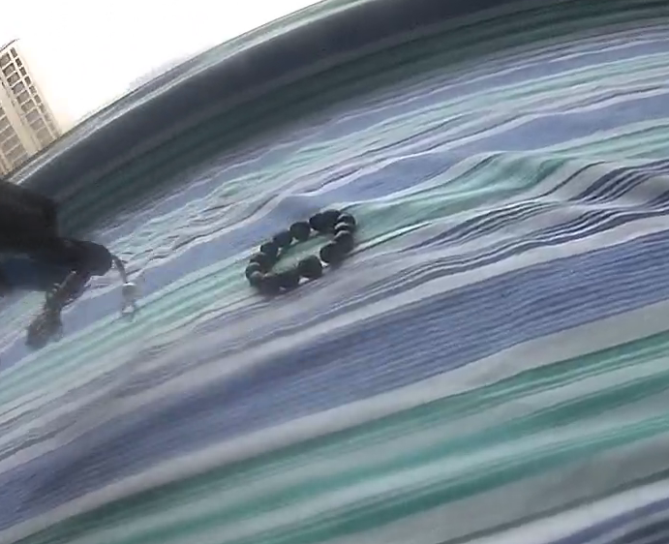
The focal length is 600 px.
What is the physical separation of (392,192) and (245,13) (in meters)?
0.839

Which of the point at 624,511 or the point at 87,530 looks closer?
the point at 624,511

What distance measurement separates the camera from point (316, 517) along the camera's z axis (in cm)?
18.9

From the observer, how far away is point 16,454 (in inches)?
13.96

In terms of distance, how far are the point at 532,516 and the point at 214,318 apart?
0.842 ft

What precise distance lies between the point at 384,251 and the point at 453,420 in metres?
0.156

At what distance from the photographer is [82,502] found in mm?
264

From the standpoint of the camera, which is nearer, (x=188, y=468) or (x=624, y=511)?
(x=624, y=511)

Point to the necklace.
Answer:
(53, 314)

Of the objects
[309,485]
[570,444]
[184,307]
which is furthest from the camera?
[184,307]

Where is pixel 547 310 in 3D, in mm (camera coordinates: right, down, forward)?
(87, 14, 235)

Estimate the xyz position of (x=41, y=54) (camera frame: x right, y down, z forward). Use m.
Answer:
(-0.674, -0.517, 1.172)

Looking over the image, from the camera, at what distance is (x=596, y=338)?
20.7 centimetres

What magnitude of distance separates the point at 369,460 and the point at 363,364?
0.204 feet

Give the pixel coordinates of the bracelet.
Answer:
(302, 251)

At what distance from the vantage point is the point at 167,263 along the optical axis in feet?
1.661

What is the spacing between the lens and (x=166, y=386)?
0.327m

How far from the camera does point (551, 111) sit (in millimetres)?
437

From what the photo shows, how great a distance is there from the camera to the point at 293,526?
0.622ft
